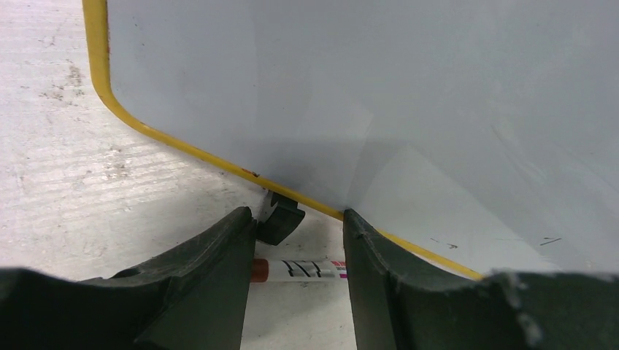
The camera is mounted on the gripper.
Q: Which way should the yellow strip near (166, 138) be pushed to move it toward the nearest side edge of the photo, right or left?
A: Left
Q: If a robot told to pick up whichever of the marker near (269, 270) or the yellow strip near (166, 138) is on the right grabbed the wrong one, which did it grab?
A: The yellow strip
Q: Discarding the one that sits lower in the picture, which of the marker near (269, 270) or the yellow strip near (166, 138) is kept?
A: The yellow strip
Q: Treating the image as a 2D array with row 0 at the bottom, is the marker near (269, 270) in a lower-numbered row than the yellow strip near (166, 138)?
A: Yes
